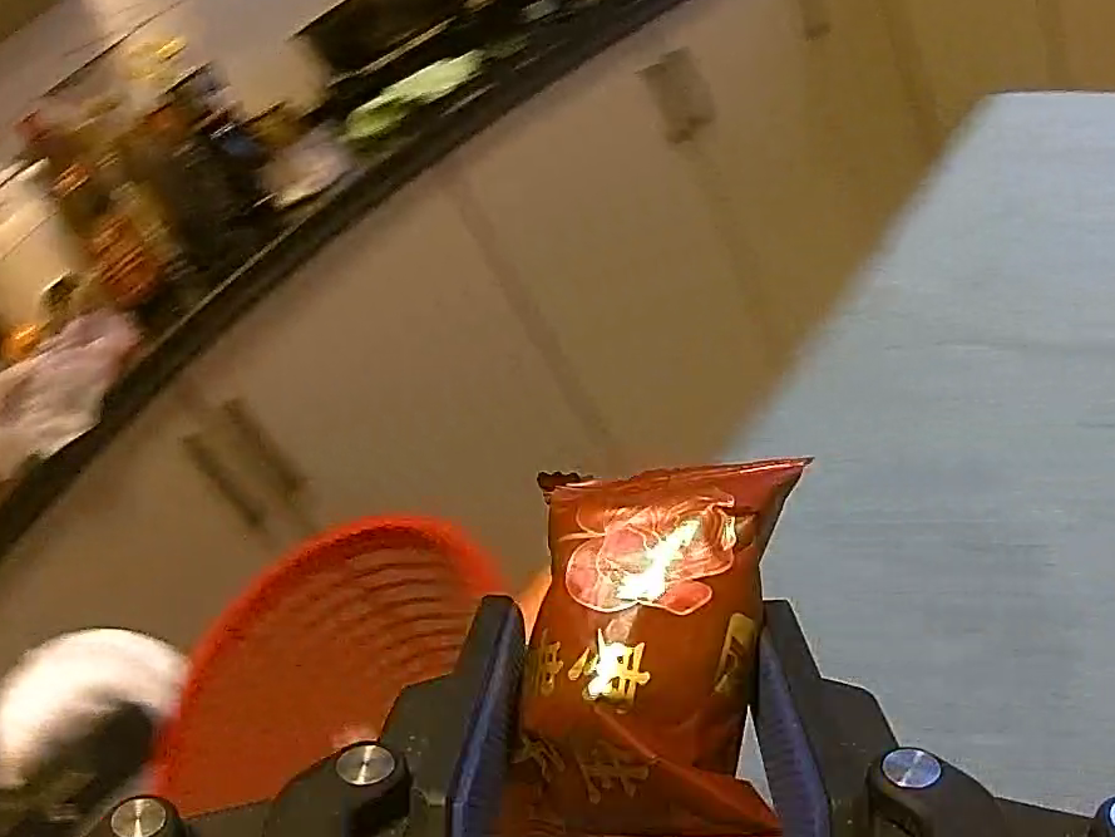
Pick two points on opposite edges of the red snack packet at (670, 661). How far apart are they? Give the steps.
Real span ≈ 3.2 cm
Endpoints: (527, 651), (754, 668)
Span in the image = √((754 - 527)² + (668 - 651)²) = 228 px
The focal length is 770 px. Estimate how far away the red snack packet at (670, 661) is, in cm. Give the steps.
Depth = focal length · real span / span in the image = 770 · 3.2 / 228 = 10.8 cm
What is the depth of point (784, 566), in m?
0.256
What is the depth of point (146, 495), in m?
0.666
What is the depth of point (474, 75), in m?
0.908
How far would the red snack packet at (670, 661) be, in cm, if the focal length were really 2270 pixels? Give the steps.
Depth = focal length · real span / span in the image = 2270 · 3.2 / 228 = 31.9 cm
